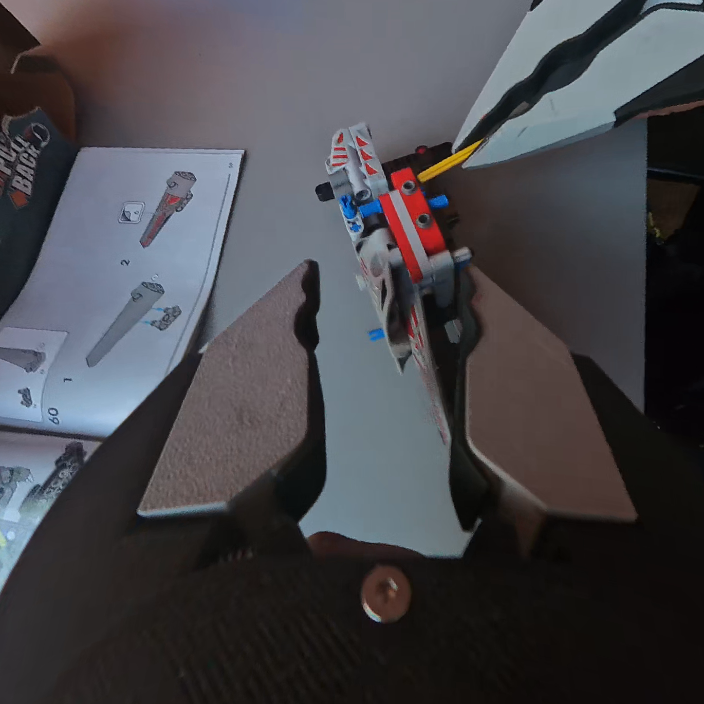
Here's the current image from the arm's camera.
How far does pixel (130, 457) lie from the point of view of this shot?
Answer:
3.0 inches
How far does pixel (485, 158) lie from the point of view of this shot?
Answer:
6.9 inches
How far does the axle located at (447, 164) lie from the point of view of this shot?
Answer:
7.1 inches
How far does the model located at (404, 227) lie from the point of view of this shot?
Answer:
5.8 inches
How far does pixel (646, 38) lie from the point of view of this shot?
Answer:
5.3 inches
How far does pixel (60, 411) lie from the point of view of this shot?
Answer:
10.0 inches
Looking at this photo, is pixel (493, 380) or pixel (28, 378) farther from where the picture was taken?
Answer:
Pixel (28, 378)
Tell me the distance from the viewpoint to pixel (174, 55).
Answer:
12.0 inches
